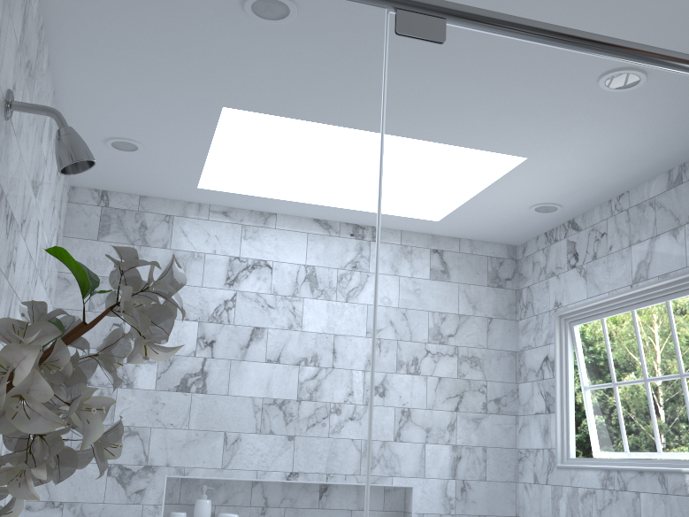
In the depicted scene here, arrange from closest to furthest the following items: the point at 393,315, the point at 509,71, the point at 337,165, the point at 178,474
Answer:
the point at 178,474
the point at 509,71
the point at 393,315
the point at 337,165

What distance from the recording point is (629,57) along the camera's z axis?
5.16ft

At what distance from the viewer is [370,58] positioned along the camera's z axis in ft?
18.9

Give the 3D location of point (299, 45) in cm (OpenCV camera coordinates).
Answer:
(-33, -155, 575)

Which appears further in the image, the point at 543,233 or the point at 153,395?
the point at 543,233

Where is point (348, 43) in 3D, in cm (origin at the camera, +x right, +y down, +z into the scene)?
(3, -156, 573)

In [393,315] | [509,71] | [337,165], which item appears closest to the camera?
[509,71]

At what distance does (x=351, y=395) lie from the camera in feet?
18.7

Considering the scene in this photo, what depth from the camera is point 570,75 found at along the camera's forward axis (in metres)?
5.64

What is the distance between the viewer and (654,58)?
5.18 feet

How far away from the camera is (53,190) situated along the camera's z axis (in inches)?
232

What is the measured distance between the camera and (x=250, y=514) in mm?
5233

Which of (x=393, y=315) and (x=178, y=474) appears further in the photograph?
(x=393, y=315)

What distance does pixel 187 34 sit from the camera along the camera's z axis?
575 centimetres

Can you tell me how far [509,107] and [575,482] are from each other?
105 inches

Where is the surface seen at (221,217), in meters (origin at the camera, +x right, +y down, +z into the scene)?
(-1.01, -0.34, 6.47)

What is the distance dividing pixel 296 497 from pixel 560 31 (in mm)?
4380

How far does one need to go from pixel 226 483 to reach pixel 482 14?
449cm

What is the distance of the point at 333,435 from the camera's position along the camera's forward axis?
18.1 feet

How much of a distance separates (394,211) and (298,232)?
2.64ft

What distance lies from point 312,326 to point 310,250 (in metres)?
0.69

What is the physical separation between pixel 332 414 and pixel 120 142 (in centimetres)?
266

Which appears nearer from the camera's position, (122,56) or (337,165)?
(122,56)
